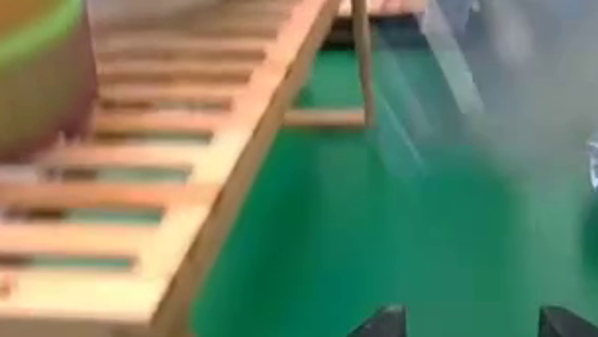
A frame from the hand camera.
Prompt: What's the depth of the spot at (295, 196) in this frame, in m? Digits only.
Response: 0.536

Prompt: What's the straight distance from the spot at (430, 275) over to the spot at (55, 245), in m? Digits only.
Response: 0.263

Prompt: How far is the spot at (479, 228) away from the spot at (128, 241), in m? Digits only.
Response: 0.299

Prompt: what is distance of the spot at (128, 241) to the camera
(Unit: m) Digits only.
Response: 0.240

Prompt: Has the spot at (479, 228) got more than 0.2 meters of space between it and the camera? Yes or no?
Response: yes

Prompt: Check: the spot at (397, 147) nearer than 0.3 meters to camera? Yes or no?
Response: no

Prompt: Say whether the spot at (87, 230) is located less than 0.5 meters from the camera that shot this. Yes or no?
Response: yes

